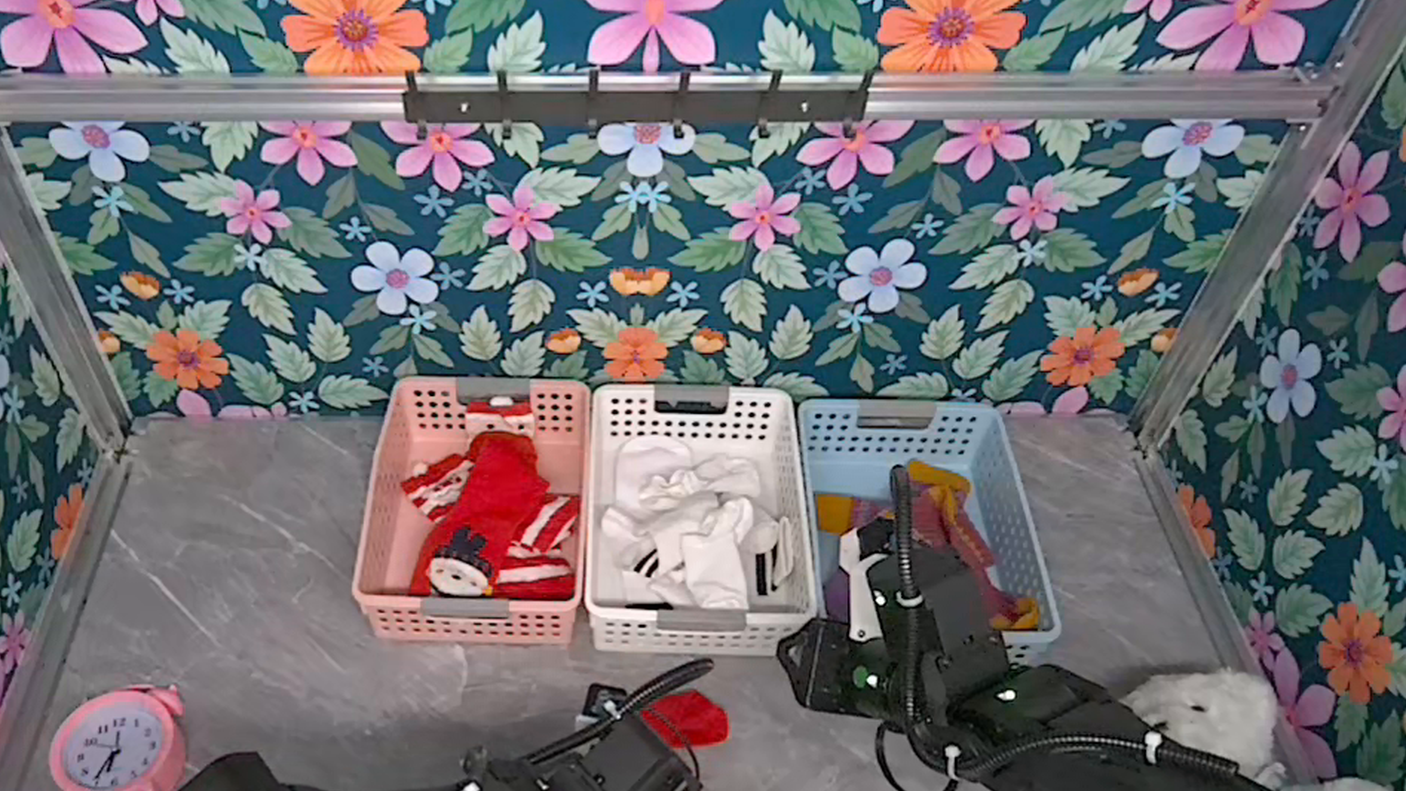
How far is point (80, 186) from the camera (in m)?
1.034
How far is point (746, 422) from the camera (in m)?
1.168
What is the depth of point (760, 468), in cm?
116.2
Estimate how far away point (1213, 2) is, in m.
0.902
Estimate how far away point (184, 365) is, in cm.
121.0
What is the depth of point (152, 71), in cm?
94.3
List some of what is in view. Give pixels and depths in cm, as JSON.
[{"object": "maroon sock yellow toe", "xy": [939, 496], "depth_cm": 107.2}, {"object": "white sock", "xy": [689, 527], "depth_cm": 105.1}, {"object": "pink plastic basket", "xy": [472, 533], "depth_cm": 106.0}, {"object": "white plastic basket", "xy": [698, 502], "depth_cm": 108.9}, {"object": "blue plastic basket", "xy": [971, 500], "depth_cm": 115.1}, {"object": "black hook rail", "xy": [778, 101], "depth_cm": 91.9}]
